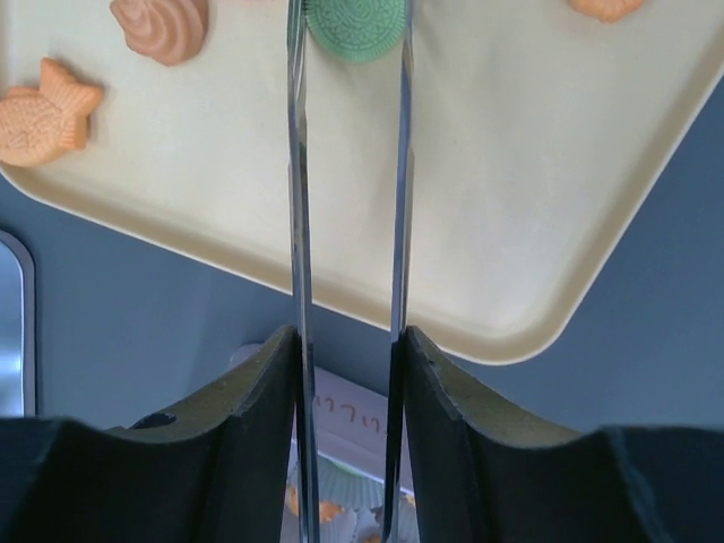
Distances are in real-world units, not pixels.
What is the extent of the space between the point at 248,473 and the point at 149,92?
201 mm

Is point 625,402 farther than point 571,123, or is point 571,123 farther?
point 625,402

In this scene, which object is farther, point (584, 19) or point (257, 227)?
point (257, 227)

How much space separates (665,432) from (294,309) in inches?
8.68

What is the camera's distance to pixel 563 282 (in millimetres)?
220

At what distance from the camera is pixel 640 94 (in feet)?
0.60

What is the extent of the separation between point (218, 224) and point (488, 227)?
13.8cm

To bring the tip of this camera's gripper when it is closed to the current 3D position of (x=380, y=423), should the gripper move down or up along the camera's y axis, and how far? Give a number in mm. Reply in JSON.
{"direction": "down", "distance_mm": 62}

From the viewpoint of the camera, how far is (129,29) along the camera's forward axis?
190 millimetres

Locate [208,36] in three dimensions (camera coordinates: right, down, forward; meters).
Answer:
(-0.069, -0.107, 0.197)

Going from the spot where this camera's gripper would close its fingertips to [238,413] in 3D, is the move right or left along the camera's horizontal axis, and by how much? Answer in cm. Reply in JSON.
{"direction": "left", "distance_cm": 1.8}

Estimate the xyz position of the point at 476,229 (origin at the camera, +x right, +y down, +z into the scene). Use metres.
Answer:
(0.056, -0.023, 0.216)

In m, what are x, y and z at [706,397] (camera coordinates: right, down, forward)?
(0.186, 0.066, 0.236)

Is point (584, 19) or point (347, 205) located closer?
point (584, 19)

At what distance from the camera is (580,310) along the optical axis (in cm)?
22.6

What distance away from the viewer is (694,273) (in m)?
0.21

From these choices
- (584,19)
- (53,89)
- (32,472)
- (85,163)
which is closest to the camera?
(32,472)

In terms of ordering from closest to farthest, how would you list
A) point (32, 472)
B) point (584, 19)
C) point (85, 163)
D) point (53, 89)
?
point (32, 472) < point (584, 19) < point (53, 89) < point (85, 163)

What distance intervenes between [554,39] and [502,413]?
167mm

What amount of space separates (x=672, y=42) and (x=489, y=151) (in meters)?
0.08

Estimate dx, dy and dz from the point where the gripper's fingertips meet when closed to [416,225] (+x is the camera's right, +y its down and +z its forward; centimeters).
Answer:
(3.1, -4.5, 7.1)

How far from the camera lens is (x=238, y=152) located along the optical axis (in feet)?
0.71

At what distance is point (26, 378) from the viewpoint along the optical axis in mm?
293

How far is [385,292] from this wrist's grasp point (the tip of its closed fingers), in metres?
0.09

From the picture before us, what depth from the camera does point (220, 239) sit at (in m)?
0.24

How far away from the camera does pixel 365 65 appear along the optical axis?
0.19 meters

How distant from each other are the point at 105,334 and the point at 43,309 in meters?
0.04
